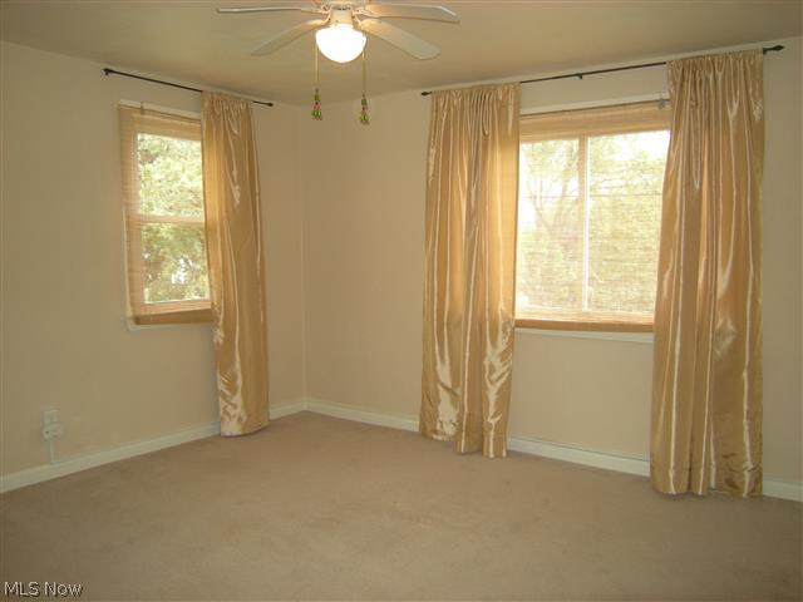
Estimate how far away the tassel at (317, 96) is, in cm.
242.0
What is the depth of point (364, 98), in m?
2.403
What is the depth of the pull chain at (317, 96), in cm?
242.0
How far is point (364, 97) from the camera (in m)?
2.403
